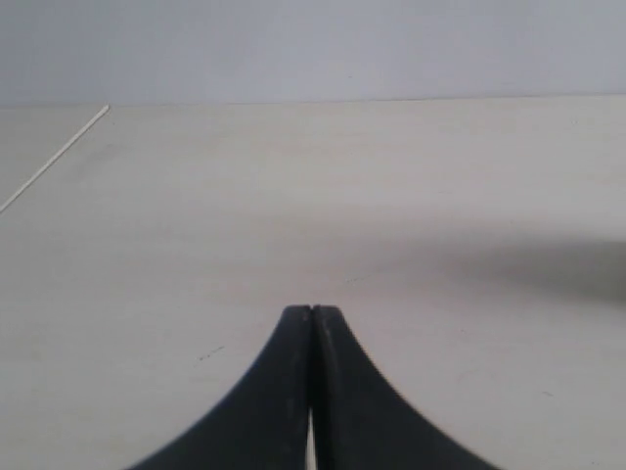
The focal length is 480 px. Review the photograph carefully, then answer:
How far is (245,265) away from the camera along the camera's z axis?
400 millimetres

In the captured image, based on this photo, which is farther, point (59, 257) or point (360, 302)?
point (59, 257)

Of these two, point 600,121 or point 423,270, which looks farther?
point 600,121

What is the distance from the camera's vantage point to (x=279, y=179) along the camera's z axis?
0.51 metres

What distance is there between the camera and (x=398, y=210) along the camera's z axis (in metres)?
0.45

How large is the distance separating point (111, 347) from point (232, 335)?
0.278ft

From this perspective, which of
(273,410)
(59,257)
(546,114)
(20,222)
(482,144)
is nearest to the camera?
(273,410)

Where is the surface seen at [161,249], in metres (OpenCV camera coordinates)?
(-0.131, 0.032, 0.425)

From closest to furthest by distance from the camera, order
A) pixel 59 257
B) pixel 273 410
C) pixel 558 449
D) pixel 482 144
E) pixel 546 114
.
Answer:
pixel 273 410, pixel 558 449, pixel 59 257, pixel 482 144, pixel 546 114

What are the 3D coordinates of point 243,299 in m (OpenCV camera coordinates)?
(-0.052, 0.066, 0.369)

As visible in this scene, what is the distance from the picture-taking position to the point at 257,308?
1.181ft

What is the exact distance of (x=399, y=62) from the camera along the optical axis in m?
0.62

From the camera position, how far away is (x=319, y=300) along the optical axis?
0.36m

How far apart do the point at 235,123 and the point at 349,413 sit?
585 millimetres

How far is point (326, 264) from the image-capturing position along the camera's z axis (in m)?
0.40

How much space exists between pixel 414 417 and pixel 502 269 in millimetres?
334

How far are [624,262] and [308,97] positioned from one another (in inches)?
16.88

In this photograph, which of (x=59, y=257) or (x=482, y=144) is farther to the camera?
(x=482, y=144)

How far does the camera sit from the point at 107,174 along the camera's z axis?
0.54 metres

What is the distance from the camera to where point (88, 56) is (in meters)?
0.66

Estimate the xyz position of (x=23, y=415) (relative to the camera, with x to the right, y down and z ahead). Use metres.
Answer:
(-0.178, 0.125, 0.301)

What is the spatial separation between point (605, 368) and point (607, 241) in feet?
0.44

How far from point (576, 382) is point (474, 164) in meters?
0.26
